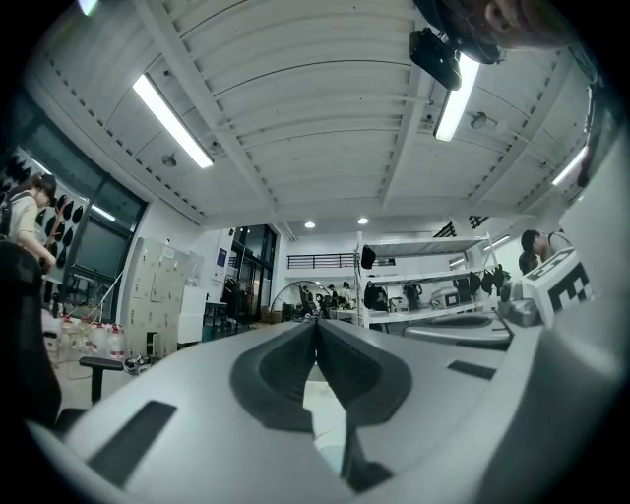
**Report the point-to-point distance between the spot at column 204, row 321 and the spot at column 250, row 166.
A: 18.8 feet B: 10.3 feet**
B

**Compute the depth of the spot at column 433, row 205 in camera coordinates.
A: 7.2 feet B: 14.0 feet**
A

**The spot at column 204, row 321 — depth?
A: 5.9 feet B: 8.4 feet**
B

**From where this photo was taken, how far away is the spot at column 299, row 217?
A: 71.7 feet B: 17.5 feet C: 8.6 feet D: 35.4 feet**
C

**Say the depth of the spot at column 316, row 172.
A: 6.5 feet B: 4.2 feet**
A

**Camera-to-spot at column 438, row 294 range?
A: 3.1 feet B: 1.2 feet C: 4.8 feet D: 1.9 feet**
C

